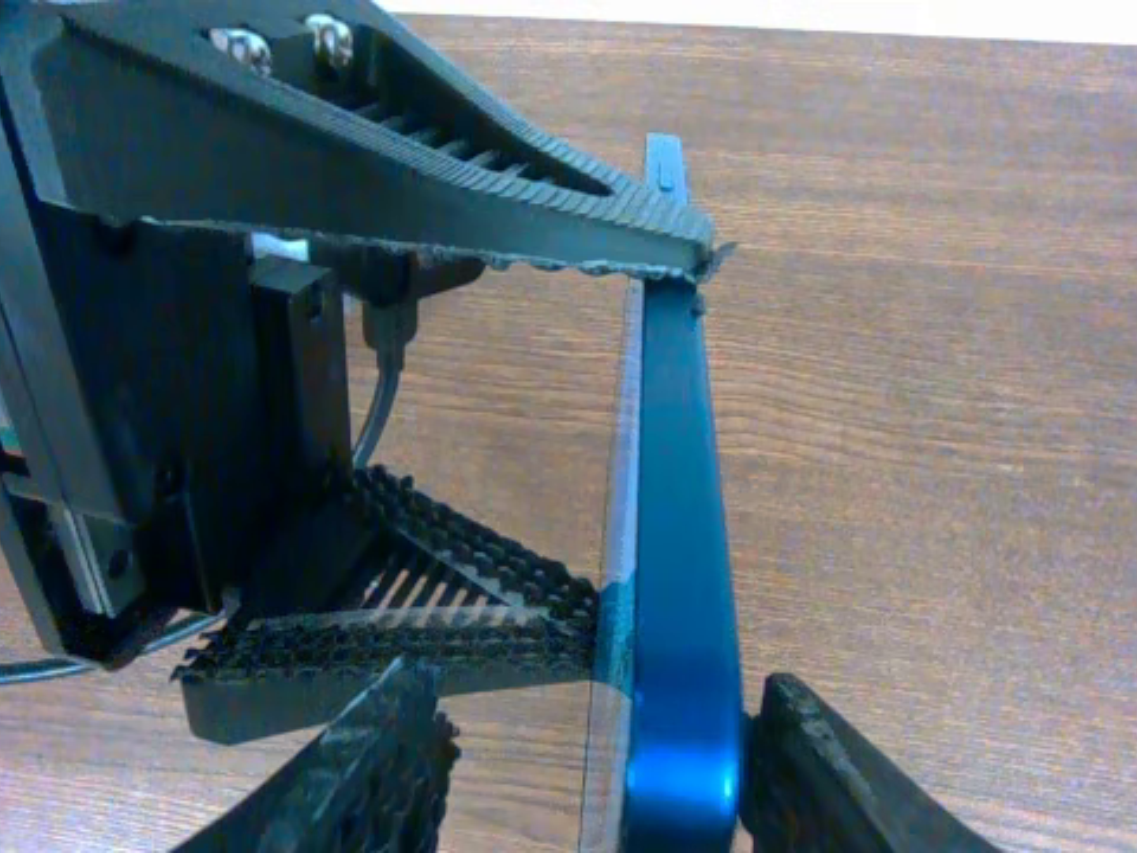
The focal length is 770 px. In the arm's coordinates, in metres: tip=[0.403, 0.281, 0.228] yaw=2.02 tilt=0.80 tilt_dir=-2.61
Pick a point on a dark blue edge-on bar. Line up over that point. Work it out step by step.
Dark blue edge-on bar: at (688, 683)
Where the gripper would land: (649, 718)
Offset right in the image ≈ 0.010 m
Offset up in the image ≈ 0.001 m
Image right, in the arm's axes = (cos(yaw), sin(yaw)) = (cos(2.02), sin(2.02)) = (-0.434, 0.901)
Image up, in the arm's axes = (-sin(yaw), cos(yaw)) = (-0.901, -0.434)
Move = offset right × image right + offset up × image up = 0.010 × (-0.434, 0.901) + 0.001 × (-0.901, -0.434) = (-0.005, 0.009) m
Target = tip + move = (0.403, 0.281) + (-0.005, 0.009) = (0.398, 0.290) m
Distance to move = √((-0.005)² + 0.009²) = 0.010 m
Lined up to begin with (within 0.02 m)? 0.010 < 0.02, so yes
